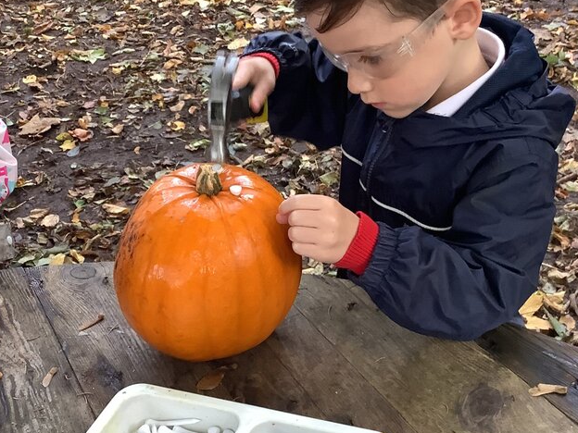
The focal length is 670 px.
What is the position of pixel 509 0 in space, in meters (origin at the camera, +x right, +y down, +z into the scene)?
(1.96, -1.92, 5.99)

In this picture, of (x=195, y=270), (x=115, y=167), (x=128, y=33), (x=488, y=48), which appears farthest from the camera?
(x=128, y=33)

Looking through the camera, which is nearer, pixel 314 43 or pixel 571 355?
pixel 571 355

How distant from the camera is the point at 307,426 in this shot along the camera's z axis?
1178 millimetres

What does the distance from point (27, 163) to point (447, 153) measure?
3.06 m

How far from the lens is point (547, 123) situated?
1.52m

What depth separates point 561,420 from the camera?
4.23ft

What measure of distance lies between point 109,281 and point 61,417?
429 mm

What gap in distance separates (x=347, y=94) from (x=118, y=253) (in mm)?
893

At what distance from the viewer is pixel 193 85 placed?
493 centimetres

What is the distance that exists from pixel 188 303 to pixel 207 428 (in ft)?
0.78

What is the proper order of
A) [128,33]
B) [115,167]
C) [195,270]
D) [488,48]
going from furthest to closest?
1. [128,33]
2. [115,167]
3. [488,48]
4. [195,270]

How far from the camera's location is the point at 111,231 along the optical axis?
11.3 feet

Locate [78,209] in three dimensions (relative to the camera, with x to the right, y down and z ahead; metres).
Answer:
(-1.14, -0.04, 3.61)

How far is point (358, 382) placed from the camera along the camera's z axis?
4.49 feet

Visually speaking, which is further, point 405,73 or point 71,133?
point 71,133

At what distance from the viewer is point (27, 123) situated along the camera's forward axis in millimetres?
4378

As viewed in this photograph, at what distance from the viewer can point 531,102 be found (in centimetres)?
155

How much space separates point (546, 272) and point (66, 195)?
99.6 inches

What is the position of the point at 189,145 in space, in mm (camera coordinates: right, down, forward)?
(-620, -441, 4178)

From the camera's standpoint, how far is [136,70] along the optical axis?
203 inches

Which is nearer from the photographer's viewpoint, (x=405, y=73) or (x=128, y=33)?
(x=405, y=73)

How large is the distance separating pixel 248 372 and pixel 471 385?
46cm
